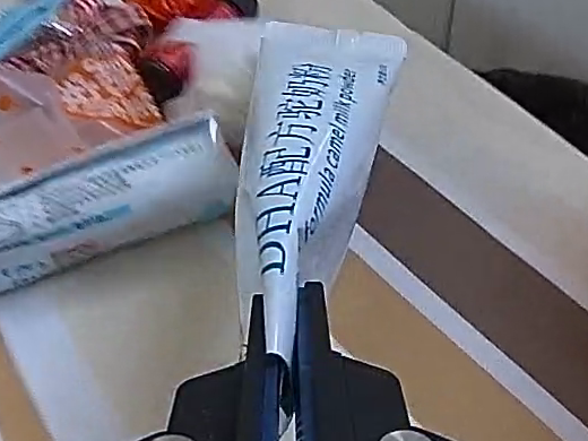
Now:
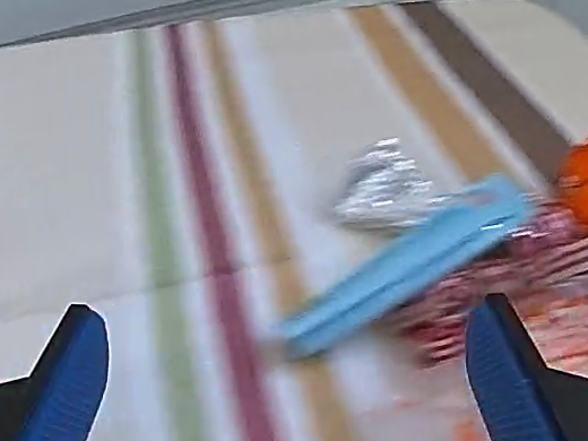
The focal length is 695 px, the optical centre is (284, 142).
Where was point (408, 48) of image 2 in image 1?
out of view
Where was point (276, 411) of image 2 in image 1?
out of view
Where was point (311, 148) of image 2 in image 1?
out of view
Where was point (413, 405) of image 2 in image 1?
out of view
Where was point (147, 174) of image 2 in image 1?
out of view
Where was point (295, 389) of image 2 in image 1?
out of view
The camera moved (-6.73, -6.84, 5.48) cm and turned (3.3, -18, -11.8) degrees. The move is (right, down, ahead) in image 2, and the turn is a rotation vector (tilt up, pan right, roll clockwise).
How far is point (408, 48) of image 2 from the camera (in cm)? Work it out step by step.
Same point in image 1: out of view, so can't triangulate
Estimated depth ≈ 37.2 cm
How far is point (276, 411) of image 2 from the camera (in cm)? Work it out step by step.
Same point in image 1: out of view, so can't triangulate
Estimated depth ≈ 19.4 cm
